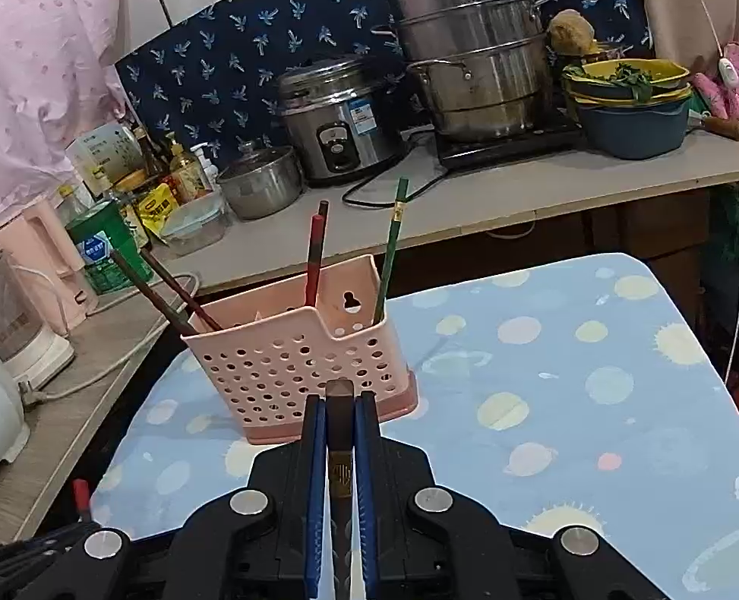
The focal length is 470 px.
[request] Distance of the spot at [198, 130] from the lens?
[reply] about 1.249 m
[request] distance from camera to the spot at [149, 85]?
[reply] about 1.155 m
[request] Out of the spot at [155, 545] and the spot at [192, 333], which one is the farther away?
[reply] the spot at [192, 333]
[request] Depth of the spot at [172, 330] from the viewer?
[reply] about 0.758 m
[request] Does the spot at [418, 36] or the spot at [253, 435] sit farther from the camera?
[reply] the spot at [418, 36]
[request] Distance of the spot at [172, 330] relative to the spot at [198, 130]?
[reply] about 0.754 m
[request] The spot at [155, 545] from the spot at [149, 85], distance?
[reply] about 1.409 m
